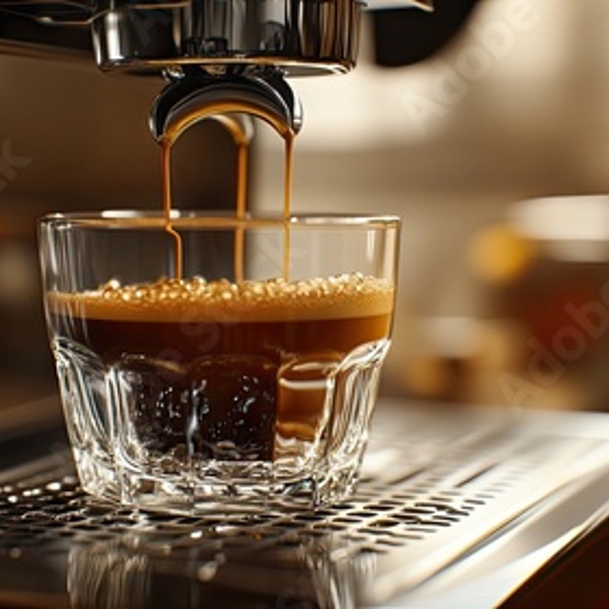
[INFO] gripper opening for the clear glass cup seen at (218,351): 7.0 centimeters
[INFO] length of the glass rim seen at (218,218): 8.0 centimeters
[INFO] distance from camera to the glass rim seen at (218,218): 47.8 centimeters
